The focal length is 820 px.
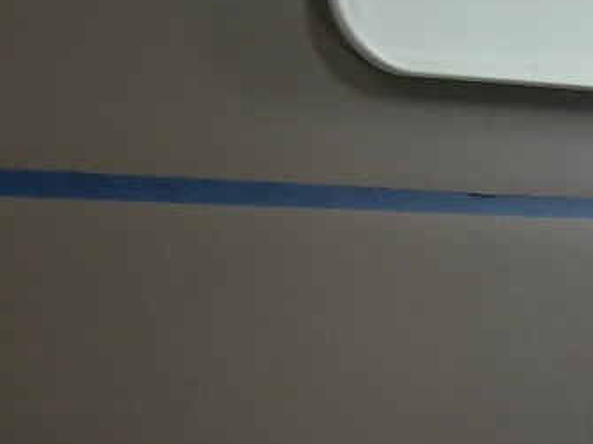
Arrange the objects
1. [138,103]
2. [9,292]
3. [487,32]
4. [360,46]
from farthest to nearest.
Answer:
[487,32] → [360,46] → [138,103] → [9,292]

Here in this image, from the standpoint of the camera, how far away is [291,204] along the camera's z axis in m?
0.34

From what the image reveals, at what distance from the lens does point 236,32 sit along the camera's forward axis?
0.33 m

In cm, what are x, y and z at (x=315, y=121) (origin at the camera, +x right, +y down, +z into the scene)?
(0.8, -4.2, 34.1)

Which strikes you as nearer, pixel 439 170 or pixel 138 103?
pixel 138 103

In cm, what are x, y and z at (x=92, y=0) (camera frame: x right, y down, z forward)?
(-7.6, -8.3, 31.2)

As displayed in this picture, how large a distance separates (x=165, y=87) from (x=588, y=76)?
207 millimetres

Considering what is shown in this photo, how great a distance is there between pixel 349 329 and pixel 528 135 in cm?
12.8

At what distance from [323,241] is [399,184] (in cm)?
4.3

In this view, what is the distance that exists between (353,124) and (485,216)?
0.08 m

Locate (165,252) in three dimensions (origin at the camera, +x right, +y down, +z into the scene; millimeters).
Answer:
(-49, 11, 315)

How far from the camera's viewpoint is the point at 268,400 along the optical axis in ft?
1.07

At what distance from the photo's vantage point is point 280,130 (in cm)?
33.5

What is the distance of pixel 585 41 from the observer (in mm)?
396

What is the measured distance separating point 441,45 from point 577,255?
12.0 cm

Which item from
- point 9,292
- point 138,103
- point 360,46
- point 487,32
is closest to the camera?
point 9,292

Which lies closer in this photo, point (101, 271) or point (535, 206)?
point (101, 271)

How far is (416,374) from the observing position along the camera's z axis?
35.0 centimetres

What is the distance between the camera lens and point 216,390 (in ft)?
1.04

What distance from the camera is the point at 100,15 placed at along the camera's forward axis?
12.29 inches

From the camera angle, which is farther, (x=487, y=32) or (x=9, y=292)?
(x=487, y=32)

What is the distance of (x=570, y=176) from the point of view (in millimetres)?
387

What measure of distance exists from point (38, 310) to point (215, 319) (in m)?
0.06
